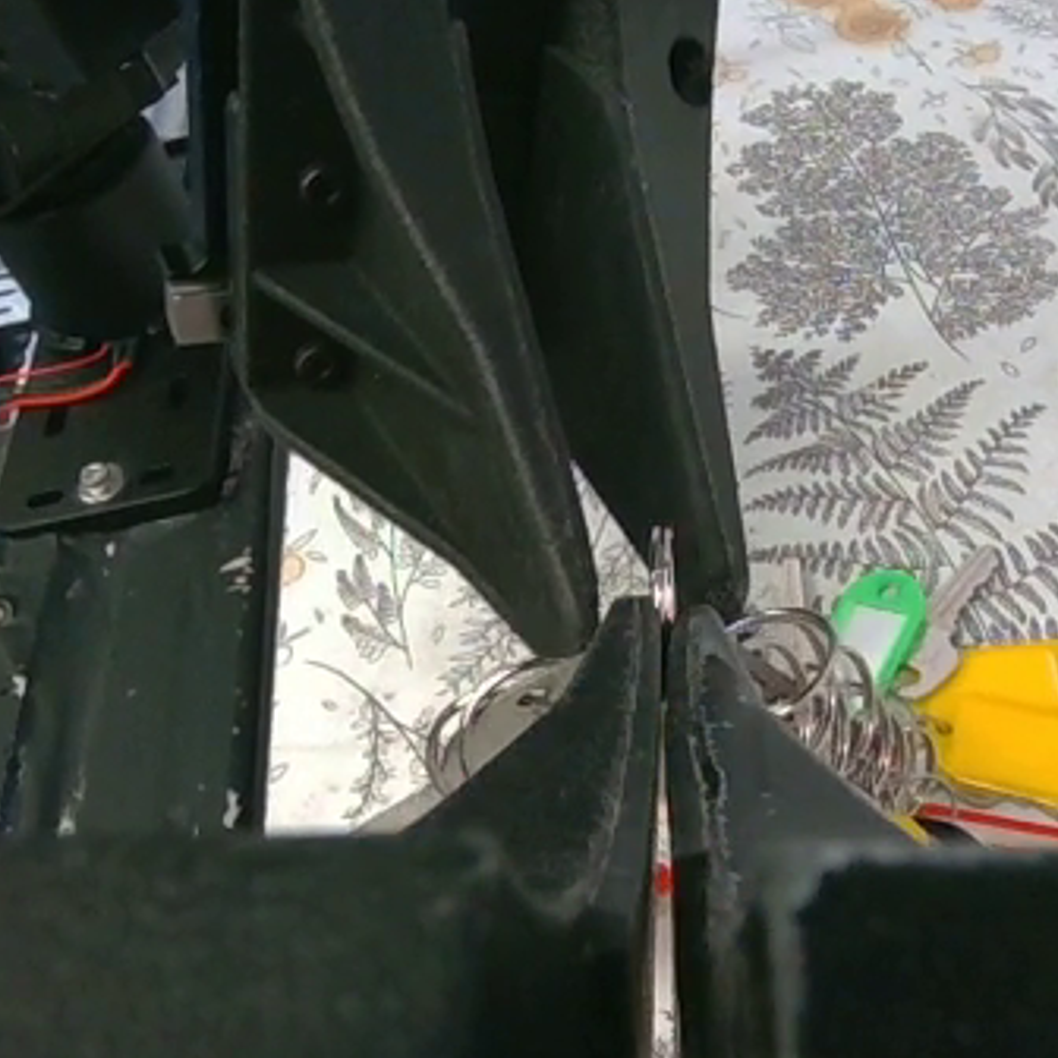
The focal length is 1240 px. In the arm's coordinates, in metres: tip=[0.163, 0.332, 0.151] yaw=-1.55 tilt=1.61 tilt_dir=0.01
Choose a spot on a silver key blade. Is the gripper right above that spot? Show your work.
Silver key blade: at (952, 612)
Going straight down, the gripper lands at: (763, 1032)
Error right in the picture ≈ 0.053 m
Error up in the picture ≈ 0.100 m
Picture right, in the arm's axes = (cos(yaw), sin(yaw)) = (cos(-1.55), sin(-1.55)) = (0.021, -1.000)
Picture up, in the arm's axes = (-sin(yaw), cos(yaw)) = (1.000, 0.021)
Move = error right * picture right + error up * picture up = 0.053 * (0.021, -1.000) + 0.100 * (1.000, 0.021) = (0.101, -0.051) m
New position = tip + move = (0.163, 0.332) + (0.101, -0.051) = (0.264, 0.281) m
Distance to move = sqrt(0.101^2 + (-0.051)^2) = 0.113 m
Lined up (within 0.02 m)? 0.113 >= 0.02, so no
